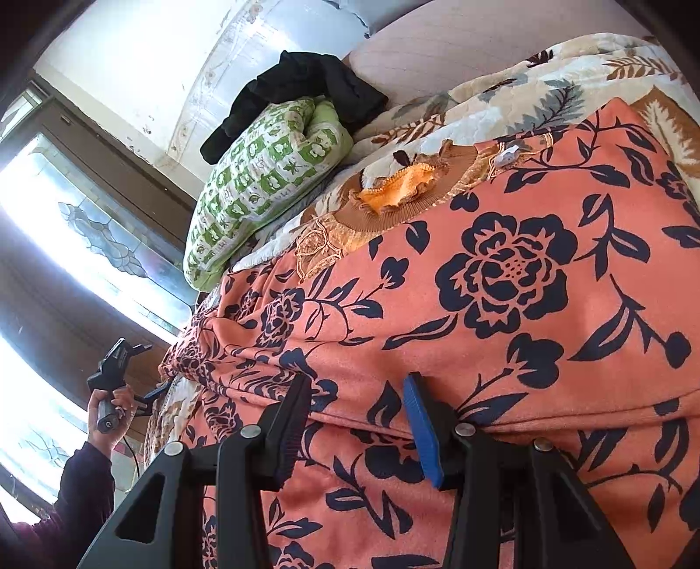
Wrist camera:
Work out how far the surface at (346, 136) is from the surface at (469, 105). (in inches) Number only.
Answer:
8.4
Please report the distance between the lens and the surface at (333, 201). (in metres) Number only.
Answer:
0.339
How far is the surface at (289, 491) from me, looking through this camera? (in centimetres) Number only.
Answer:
11.8
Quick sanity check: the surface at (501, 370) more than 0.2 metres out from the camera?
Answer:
Nope.
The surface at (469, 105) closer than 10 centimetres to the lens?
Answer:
Nope.
